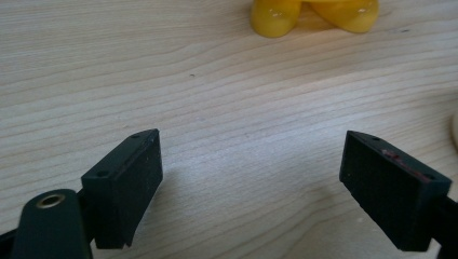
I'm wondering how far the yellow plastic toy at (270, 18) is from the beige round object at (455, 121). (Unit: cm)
11.9

